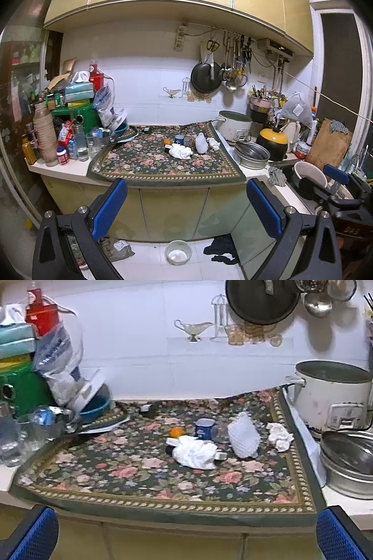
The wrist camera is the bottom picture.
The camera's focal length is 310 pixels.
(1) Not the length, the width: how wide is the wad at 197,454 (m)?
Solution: Around 0.075 m across.
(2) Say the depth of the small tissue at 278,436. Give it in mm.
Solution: Estimated at 805 mm.
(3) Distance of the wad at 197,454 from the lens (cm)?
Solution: The camera is 73.8 cm from the wad at 197,454.
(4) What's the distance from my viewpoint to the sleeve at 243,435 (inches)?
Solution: 29.4 in.
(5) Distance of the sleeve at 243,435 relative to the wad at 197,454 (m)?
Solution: 0.125 m
